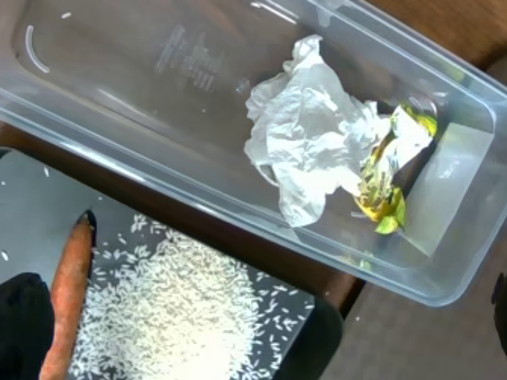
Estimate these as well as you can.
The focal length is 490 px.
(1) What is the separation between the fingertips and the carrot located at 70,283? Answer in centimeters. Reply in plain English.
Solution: Straight-line range from the fingertips to the carrot located at 70,283: 27.2cm.
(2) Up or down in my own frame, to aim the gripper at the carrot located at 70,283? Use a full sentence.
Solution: For pointing at the carrot located at 70,283, the required vertical shift in the end effector's frame is down.
